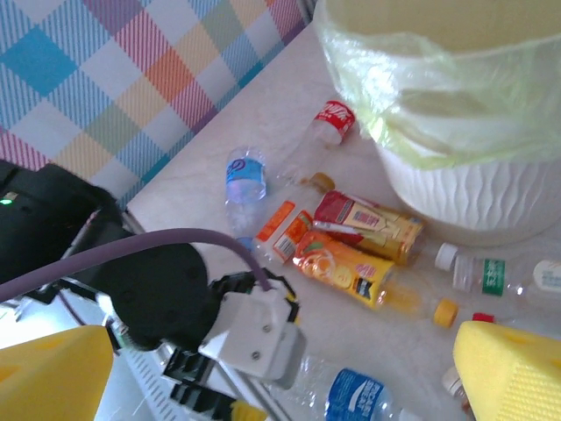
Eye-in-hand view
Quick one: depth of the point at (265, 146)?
Somewhere near 69.6 centimeters.
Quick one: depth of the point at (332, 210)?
Somewhere near 46.8 centimeters.
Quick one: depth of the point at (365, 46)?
Somewhere near 24.1 centimeters.
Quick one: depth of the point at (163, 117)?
Somewhere near 80.8 centimeters.
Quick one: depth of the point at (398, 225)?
Somewhere near 41.9 centimeters.
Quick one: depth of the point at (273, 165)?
Somewhere near 65.7 centimeters.
